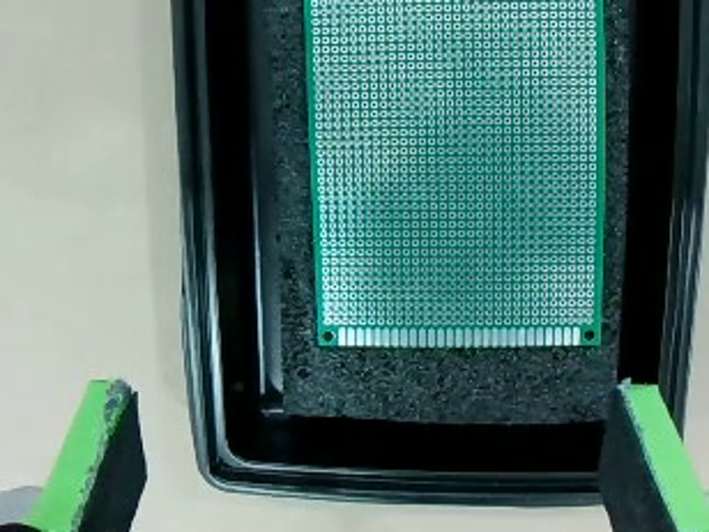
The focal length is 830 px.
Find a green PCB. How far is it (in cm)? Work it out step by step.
Pixel: (452, 127)
Endpoints: (310, 132), (602, 126)
Size in pixels = sqrt((602 - 310)**2 + (132 - 126)**2) = 292 px
Physical size ~ 7.8 cm
Distance = focal length * physical size / size in pixels = 830 * 7.8 / 292 = 22.2 cm
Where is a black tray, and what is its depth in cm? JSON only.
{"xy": [203, 143], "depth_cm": 21.4}
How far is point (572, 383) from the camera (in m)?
0.226
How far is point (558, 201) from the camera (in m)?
0.217
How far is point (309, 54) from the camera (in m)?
0.217
